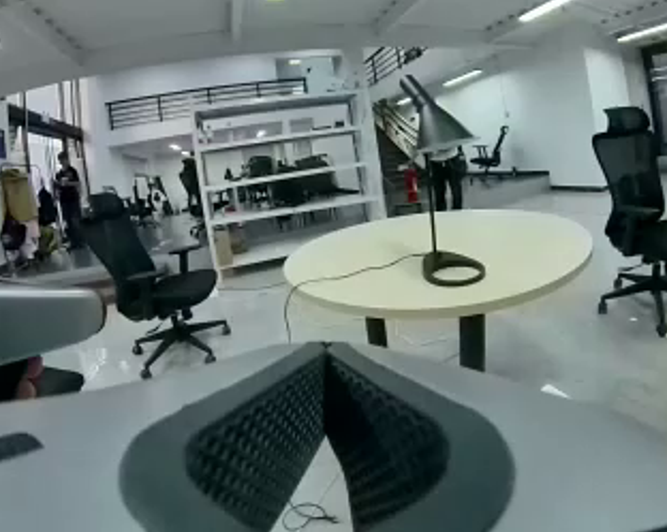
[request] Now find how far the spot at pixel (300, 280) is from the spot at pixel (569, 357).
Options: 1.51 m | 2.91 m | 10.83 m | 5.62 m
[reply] 1.51 m
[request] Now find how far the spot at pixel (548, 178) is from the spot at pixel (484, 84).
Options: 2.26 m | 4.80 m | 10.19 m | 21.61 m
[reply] 2.26 m
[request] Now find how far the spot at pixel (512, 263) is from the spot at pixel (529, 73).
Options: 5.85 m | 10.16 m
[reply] 5.85 m
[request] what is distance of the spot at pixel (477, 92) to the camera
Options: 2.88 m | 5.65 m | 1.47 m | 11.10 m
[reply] 5.65 m
